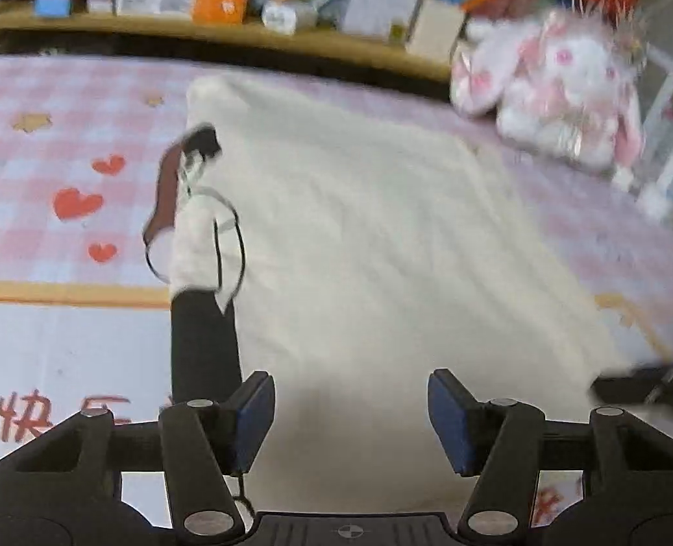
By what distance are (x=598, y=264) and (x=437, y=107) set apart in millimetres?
260

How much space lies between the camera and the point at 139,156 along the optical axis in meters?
0.320

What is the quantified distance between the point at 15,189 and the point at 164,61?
256 mm

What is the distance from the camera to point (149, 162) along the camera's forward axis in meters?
0.318

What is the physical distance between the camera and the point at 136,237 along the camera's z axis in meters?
0.262

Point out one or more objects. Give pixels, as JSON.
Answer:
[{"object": "folded cream cotton garment", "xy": [365, 232]}]

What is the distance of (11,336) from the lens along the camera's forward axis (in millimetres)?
193

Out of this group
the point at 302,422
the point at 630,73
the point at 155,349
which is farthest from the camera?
the point at 630,73

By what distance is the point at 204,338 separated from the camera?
0.203 meters

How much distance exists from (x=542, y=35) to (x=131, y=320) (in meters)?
0.488

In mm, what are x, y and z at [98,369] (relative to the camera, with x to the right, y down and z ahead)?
(-107, 43, 196)

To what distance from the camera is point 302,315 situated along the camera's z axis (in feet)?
0.731

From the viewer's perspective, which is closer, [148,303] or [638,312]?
[148,303]

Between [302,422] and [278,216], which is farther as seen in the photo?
[278,216]

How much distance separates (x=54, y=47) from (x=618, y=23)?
0.738m

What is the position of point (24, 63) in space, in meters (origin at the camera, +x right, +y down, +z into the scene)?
(-0.330, -0.217, 0.397)

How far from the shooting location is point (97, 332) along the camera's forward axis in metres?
0.210

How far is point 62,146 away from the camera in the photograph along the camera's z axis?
0.309 m
